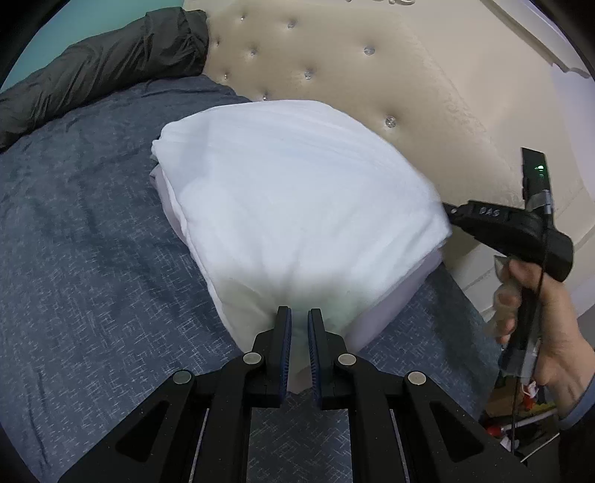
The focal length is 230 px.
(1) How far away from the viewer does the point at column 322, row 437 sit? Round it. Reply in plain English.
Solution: The estimated depth of the point at column 322, row 437 from the camera is 17 centimeters.
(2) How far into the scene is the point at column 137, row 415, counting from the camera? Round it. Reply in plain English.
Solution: The camera sees the point at column 137, row 415 at a depth of 4 centimeters.
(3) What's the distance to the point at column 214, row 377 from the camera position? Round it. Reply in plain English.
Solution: As far as I can tell, the point at column 214, row 377 is 7 centimeters from the camera.
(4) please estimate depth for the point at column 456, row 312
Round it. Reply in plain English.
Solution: The depth at the point at column 456, row 312 is 30 centimeters.
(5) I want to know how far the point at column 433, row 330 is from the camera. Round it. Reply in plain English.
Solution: The depth at the point at column 433, row 330 is 27 centimeters.
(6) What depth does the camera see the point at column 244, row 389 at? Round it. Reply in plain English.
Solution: From the viewpoint of this photo, the point at column 244, row 389 is 6 centimeters away.
